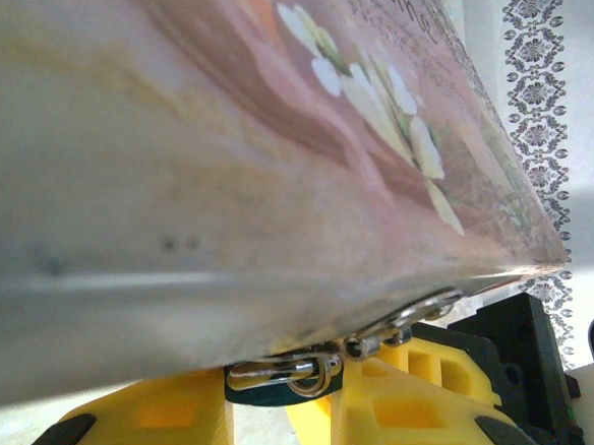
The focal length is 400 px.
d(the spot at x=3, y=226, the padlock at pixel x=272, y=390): 2.2 inches.
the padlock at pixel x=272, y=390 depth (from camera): 3.0 inches.
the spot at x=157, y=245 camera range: 1.7 inches.
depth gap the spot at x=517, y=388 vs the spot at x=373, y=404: 2.7 inches.
